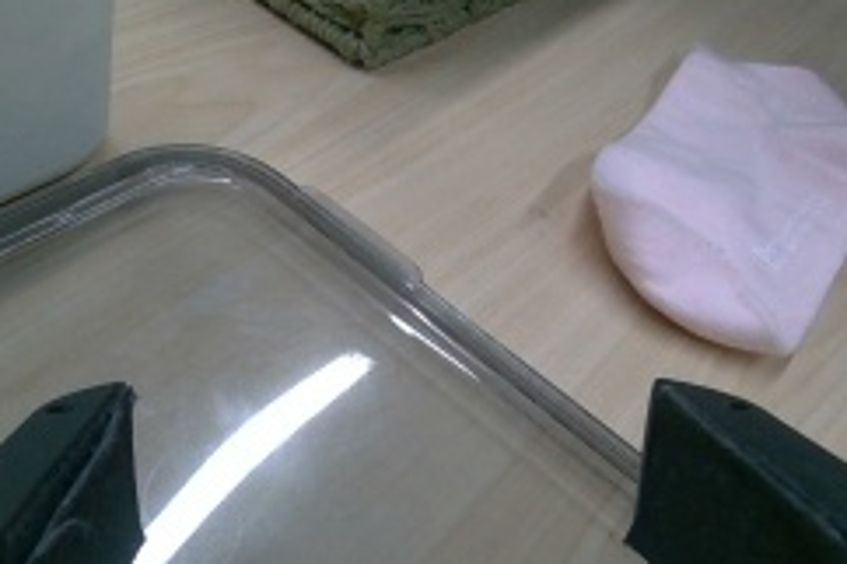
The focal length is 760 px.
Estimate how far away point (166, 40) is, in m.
0.245
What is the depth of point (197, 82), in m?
0.235
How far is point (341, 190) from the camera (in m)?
0.218
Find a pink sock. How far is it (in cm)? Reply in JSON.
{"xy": [743, 180], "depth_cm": 25.9}
